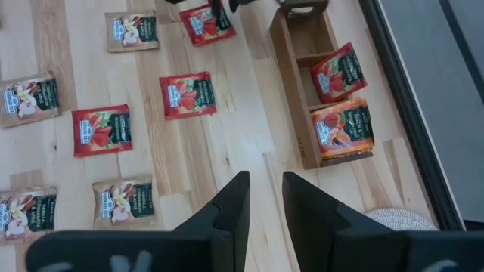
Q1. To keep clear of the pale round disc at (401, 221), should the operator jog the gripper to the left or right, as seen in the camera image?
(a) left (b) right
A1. a

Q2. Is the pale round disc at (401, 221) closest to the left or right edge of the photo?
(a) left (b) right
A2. b

